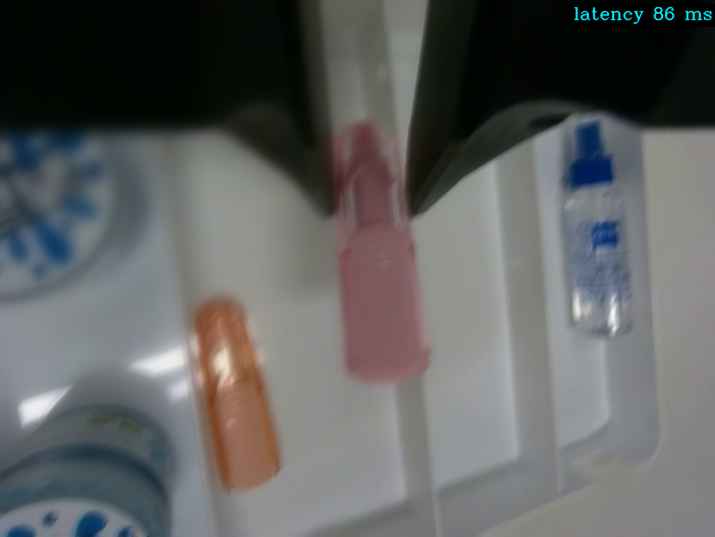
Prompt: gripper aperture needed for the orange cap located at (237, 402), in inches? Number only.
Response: 1.0

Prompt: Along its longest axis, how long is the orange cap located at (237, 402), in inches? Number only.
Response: 3.4

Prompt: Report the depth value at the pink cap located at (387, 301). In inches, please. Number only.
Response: 5.6

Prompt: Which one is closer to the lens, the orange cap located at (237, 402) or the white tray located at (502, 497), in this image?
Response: orange cap

